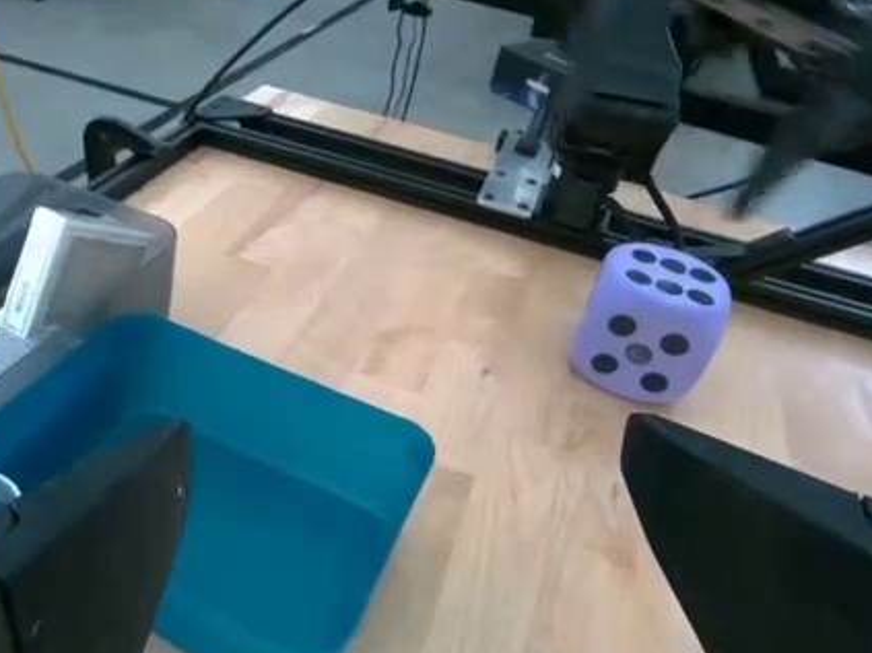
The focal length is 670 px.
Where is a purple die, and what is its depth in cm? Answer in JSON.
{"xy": [650, 316], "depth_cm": 41.4}
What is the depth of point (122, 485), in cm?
8.1
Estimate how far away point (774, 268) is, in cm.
53.9
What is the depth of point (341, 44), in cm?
352.1
